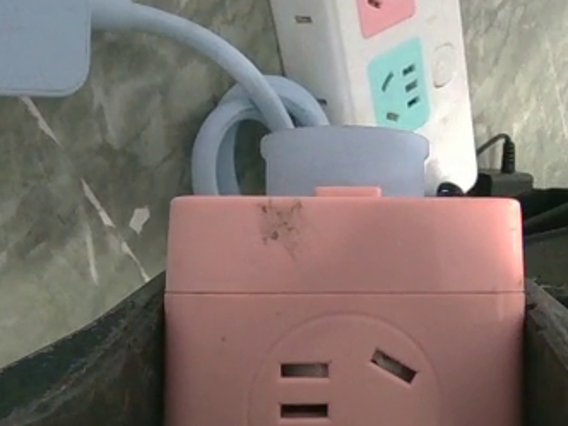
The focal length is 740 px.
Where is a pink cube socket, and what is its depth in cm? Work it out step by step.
Position in the image: (346, 295)
Endpoints: (167, 376), (521, 379)
Apparent size = √((521 - 167)² + (379 - 376)²) = 354 px
Actual size ≈ 5.5 cm
Depth = focal length × actual size / apparent size = 740 × 5.5 / 354 = 11.5 cm
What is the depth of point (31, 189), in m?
0.196
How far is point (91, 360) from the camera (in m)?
0.097
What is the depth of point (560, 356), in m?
0.102
